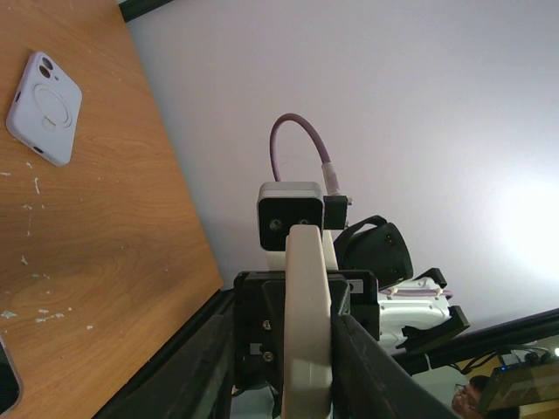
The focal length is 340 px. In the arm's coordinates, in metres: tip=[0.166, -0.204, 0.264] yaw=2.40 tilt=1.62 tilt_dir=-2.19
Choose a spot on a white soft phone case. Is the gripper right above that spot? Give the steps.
White soft phone case: pixel (41, 121)
Spot straight below the gripper: left of the picture
Gap right in the picture: about -0.145 m (measured parallel to the ground, though from here the point appears right of the landing spot)
Gap up in the picture: about 0.321 m
Picture right, in the arm's axes = (cos(yaw), sin(yaw)) = (cos(2.40), sin(2.40)) = (-0.737, 0.675)
Picture up, in the arm's axes = (-sin(yaw), cos(yaw)) = (-0.675, -0.737)
Move = gap right * picture right + gap up * picture up = -0.145 * (-0.737, 0.675) + 0.321 * (-0.675, -0.737) = (-0.110, -0.334) m
New position = tip + move = (0.166, -0.204) + (-0.110, -0.334) = (0.056, -0.538) m
Distance to move = sqrt((-0.110)^2 + (-0.334)^2) = 0.352 m
Lined up (within 0.02 m)? 0.352 >= 0.02, so no
